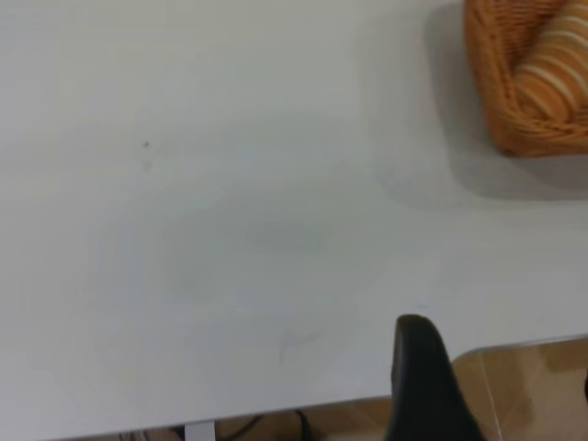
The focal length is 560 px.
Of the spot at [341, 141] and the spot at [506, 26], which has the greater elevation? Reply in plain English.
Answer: The spot at [506, 26] is higher.
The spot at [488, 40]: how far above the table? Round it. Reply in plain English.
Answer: Its height is 9 centimetres.
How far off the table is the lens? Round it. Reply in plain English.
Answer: It's 42 centimetres up.
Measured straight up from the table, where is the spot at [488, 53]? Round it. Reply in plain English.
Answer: It's 9 centimetres up.
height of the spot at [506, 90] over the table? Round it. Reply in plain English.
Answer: Its height is 9 centimetres.
